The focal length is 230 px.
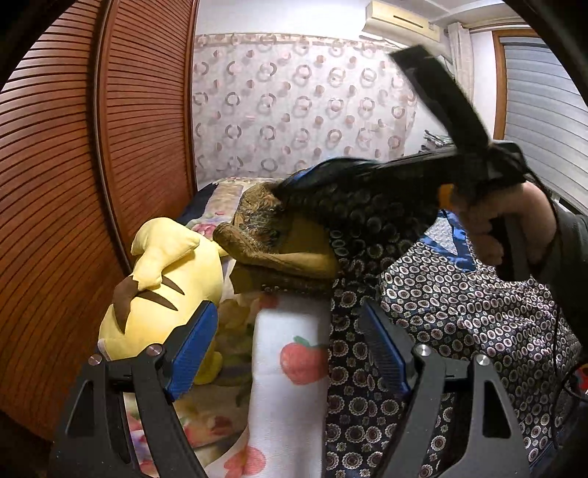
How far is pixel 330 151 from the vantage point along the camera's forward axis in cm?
191.0

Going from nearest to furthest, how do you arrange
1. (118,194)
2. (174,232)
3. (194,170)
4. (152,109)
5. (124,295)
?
1. (124,295)
2. (174,232)
3. (118,194)
4. (152,109)
5. (194,170)

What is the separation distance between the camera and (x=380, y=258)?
189 mm

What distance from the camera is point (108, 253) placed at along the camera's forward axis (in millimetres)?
542

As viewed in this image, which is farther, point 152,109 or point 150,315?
point 152,109

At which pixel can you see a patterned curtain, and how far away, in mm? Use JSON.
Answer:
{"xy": [294, 110], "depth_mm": 1711}

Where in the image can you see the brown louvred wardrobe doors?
(92, 165)

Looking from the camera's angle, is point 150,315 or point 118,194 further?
point 118,194

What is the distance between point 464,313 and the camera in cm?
20.4

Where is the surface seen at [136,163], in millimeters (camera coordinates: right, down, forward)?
(-532, -295, 634)

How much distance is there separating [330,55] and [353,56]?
8.37 inches

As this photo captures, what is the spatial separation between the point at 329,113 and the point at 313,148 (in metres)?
0.366

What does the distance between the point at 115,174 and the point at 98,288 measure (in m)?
0.350

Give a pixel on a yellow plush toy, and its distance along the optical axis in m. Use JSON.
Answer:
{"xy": [165, 287], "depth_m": 0.363}

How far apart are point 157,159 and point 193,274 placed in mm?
640

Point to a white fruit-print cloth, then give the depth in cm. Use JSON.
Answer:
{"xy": [290, 367], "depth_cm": 17.0}

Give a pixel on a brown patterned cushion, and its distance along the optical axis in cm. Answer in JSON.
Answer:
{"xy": [279, 235], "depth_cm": 27.4}

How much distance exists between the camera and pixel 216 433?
0.906ft

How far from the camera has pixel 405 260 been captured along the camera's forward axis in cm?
29.8

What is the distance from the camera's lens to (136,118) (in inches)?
22.39

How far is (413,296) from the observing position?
0.238 meters

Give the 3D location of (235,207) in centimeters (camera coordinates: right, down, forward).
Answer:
(-22.3, -16.8, 95.7)
